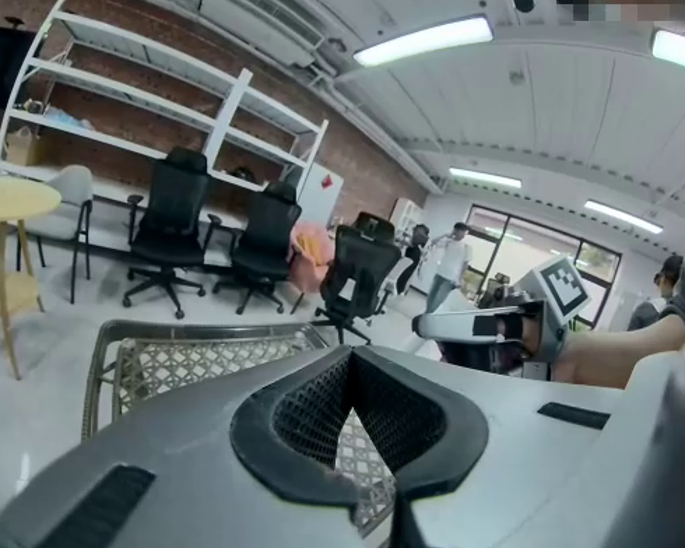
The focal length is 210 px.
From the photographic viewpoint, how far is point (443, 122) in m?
2.40

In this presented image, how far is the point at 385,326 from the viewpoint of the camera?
259.7 cm

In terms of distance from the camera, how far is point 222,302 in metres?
1.70

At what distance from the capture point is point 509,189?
3.45 m

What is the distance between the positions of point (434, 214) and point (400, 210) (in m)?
1.20

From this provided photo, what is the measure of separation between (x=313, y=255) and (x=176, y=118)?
2097mm

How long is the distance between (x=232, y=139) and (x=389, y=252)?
2.05m

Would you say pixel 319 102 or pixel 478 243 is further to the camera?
pixel 478 243

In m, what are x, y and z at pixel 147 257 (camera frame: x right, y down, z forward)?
(-1.204, -0.060, 1.041)

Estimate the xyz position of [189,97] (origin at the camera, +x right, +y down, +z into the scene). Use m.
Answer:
(-1.661, -1.815, 1.483)

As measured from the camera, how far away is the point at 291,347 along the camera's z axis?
25.10 inches

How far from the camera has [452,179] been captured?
438.2 cm

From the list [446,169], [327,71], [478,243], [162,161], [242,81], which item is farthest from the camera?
[478,243]

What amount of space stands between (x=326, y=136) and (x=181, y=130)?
192.2 cm

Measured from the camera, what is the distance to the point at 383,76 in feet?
6.25

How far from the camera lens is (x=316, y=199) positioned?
7.881ft

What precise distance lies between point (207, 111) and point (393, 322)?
3441 millimetres

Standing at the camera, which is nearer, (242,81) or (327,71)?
(242,81)

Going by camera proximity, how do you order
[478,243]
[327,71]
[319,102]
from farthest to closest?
[478,243]
[319,102]
[327,71]

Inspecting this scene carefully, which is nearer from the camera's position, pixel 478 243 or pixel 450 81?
pixel 450 81

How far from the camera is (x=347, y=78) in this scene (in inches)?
76.25

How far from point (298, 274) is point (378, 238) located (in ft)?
3.01

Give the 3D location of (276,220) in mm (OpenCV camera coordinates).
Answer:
(-650, -515, 1960)
